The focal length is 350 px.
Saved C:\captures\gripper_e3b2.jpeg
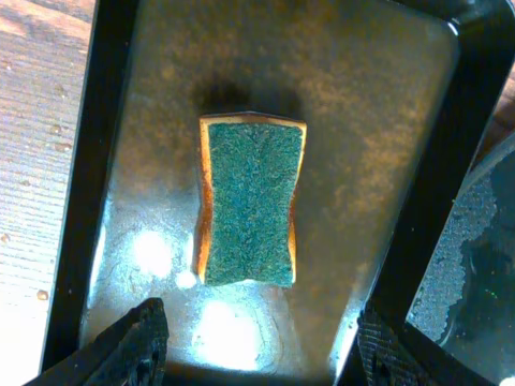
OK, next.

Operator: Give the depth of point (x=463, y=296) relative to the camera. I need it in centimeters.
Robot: 24.2 cm
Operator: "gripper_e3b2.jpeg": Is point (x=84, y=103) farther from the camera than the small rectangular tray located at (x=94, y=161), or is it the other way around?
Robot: the small rectangular tray located at (x=94, y=161)
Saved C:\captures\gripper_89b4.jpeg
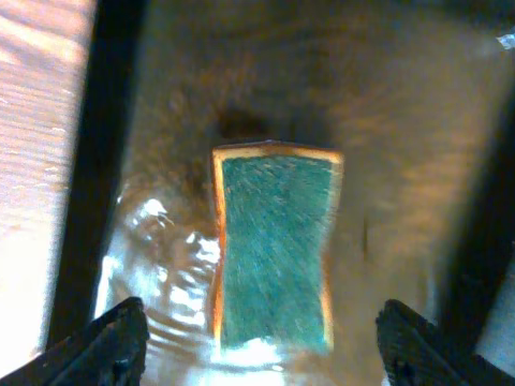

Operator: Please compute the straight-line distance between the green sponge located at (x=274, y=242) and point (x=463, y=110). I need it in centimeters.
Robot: 11.5 cm
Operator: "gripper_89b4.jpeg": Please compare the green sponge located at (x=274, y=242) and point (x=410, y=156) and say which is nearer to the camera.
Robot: the green sponge located at (x=274, y=242)
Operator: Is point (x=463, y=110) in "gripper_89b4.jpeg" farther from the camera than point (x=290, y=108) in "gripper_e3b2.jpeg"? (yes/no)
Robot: no
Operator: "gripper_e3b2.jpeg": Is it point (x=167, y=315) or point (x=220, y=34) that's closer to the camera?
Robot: point (x=220, y=34)
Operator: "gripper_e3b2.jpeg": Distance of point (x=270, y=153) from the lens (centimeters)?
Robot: 17.2 cm
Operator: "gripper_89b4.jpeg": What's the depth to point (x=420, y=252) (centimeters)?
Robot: 18.2 cm
